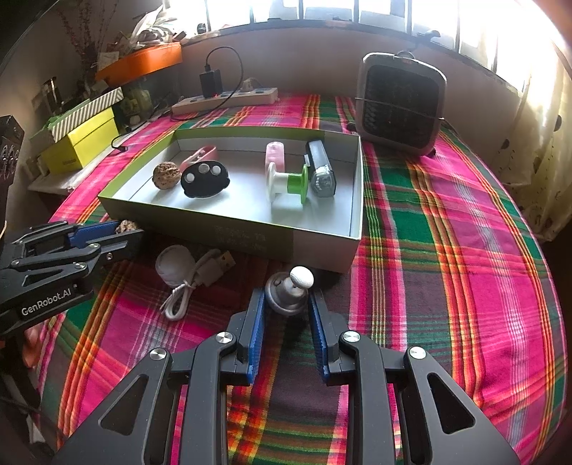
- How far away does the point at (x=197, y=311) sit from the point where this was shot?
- 12.8 cm.
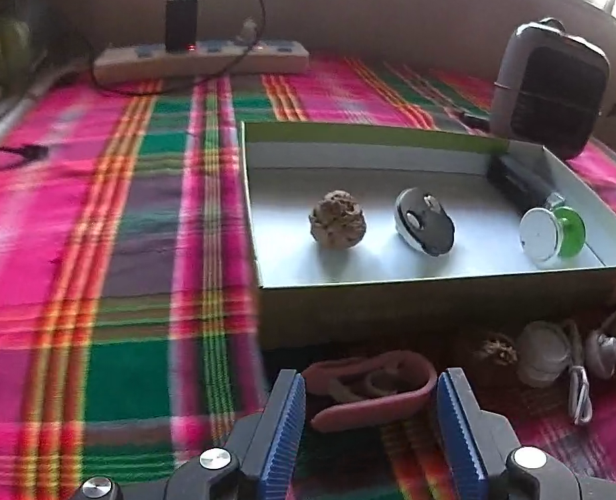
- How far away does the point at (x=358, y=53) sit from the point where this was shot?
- 58.8 cm.
